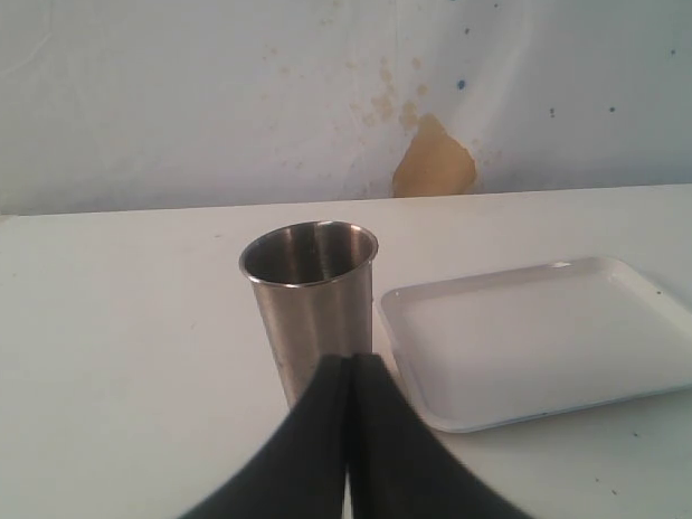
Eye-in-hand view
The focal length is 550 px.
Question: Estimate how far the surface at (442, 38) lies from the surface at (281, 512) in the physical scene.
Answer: roughly 25.8 inches

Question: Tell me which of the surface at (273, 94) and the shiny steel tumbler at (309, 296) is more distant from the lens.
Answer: the surface at (273, 94)

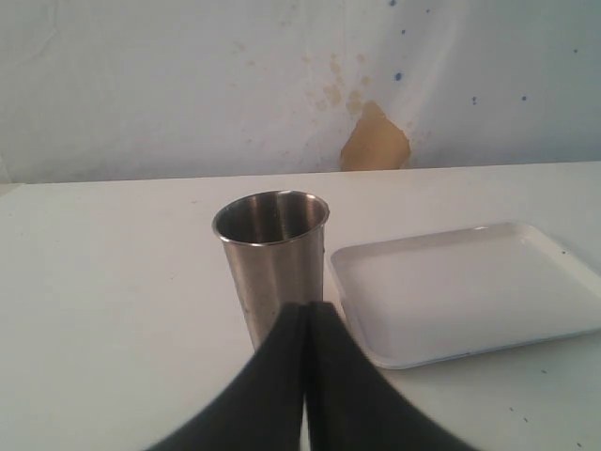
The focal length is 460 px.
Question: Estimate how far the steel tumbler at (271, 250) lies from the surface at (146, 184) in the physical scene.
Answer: roughly 18.0 inches

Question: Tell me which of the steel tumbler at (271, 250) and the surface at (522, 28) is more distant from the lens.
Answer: the surface at (522, 28)

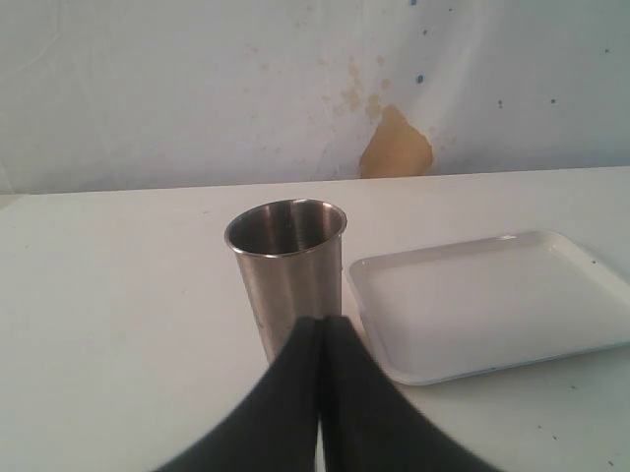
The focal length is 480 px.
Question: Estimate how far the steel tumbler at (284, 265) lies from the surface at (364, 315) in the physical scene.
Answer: roughly 5.2 inches

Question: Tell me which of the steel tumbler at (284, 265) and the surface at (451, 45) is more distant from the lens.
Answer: the surface at (451, 45)

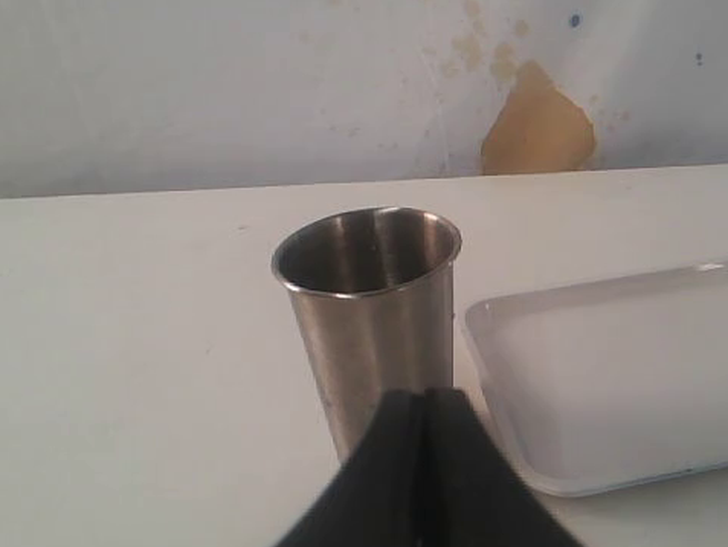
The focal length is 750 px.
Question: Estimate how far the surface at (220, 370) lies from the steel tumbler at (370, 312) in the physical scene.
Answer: roughly 7.4 inches

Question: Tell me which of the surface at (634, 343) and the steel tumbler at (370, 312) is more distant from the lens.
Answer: the surface at (634, 343)

